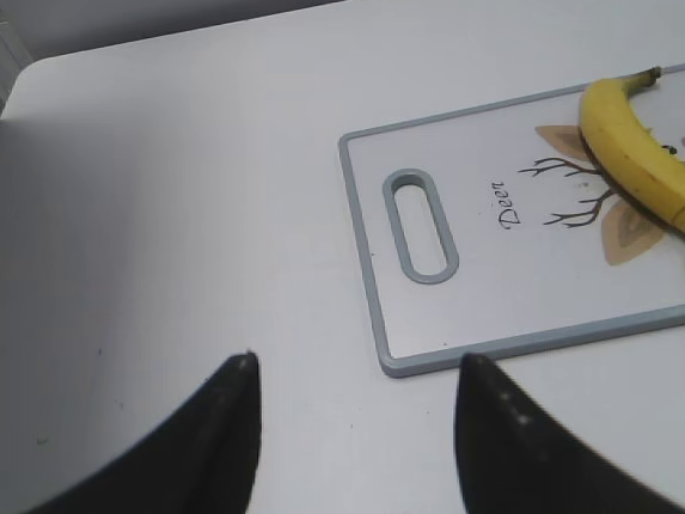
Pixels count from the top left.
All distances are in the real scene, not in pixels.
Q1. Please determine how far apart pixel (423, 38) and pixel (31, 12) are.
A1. 16.1 in.

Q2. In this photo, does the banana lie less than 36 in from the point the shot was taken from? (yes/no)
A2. Yes.

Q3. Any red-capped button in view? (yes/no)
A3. No.

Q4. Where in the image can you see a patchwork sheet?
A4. The camera can't see the patchwork sheet from here.

